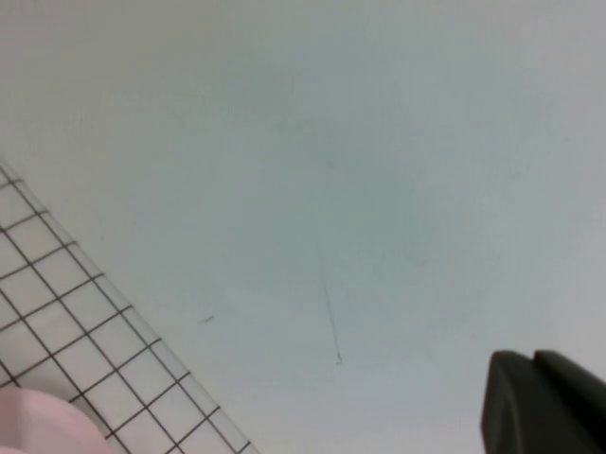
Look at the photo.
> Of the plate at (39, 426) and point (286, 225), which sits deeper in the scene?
The plate at (39, 426).
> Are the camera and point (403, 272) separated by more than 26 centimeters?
Yep.
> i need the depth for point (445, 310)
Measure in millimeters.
369 millimeters.
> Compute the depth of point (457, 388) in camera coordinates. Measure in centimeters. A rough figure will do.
39 centimeters.
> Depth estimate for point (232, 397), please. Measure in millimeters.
583 millimeters.
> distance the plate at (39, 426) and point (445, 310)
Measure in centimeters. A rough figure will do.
37 centimeters.
